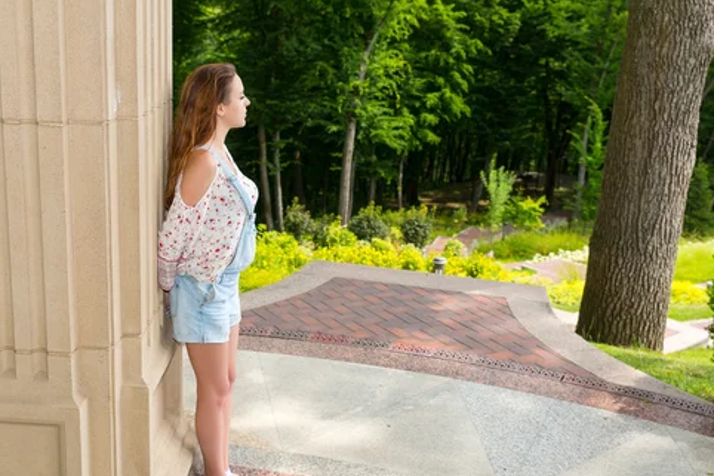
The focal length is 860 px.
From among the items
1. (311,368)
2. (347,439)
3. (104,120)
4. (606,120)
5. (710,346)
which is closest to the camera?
(104,120)

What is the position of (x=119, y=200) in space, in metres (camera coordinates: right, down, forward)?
(-0.88, -0.14, 3.14)

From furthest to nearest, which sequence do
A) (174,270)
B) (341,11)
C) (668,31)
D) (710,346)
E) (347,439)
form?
(341,11), (710,346), (668,31), (347,439), (174,270)

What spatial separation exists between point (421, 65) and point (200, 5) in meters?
7.21

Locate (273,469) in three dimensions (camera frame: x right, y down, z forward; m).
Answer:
(-0.43, 1.19, 4.41)

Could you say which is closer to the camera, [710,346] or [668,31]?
[668,31]

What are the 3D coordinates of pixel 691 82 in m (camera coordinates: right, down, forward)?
(3.05, -1.42, 7.92)

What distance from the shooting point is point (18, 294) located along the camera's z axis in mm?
3006

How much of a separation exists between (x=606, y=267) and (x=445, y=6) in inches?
734

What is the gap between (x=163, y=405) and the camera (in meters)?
3.90

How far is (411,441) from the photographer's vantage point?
16.0ft

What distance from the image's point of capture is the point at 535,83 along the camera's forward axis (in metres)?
29.8

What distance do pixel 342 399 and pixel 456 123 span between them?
25.8 metres

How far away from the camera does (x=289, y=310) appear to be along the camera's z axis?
284 inches

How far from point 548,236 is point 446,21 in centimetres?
761

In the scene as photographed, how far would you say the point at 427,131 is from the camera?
25.9 meters

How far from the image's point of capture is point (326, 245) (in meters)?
14.9

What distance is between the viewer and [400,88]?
84.1 ft

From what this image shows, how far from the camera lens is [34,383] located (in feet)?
10.1

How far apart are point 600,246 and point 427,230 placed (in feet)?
28.8

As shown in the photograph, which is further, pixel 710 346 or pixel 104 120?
pixel 710 346

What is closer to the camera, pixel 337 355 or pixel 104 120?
pixel 104 120

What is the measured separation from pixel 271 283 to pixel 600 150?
19150mm
